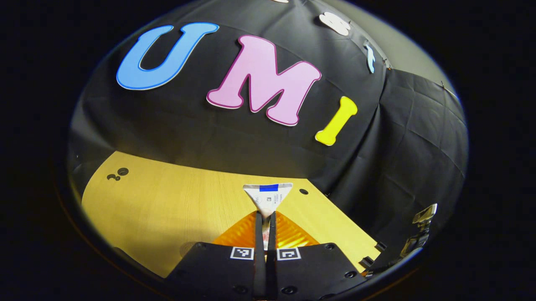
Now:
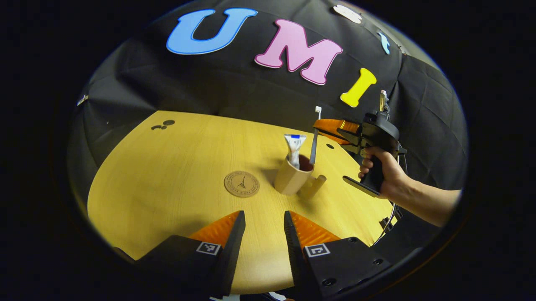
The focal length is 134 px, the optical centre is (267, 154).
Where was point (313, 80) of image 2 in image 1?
[282, 121]
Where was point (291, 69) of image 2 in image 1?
[254, 109]
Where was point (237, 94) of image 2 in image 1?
[190, 142]
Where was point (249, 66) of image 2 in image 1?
[201, 107]
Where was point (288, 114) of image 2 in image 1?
[253, 162]
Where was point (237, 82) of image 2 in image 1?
[189, 127]
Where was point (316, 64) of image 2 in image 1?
[286, 98]
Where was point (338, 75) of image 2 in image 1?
[313, 110]
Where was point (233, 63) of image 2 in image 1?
[183, 103]
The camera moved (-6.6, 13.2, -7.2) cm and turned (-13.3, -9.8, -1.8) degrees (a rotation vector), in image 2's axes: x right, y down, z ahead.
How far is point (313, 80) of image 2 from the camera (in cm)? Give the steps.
In image 1: (282, 121)
Lens distortion: too large to triangulate
Depth by eye ~ 49.8 cm
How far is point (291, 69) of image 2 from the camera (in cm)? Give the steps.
In image 1: (254, 109)
Lens distortion: too large to triangulate
Depth by eye ~ 44.6 cm
